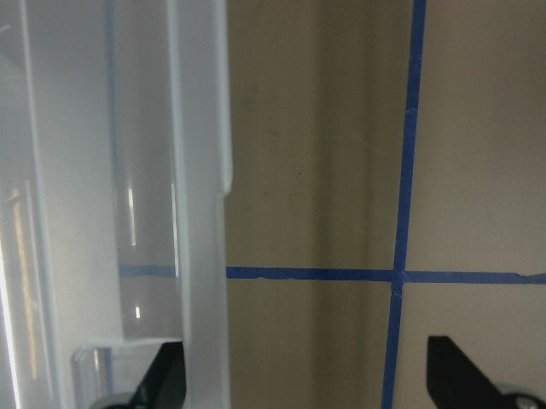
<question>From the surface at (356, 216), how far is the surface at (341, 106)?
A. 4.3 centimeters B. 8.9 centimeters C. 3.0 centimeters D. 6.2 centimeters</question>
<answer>B.</answer>
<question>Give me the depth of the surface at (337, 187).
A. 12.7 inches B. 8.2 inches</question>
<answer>A.</answer>
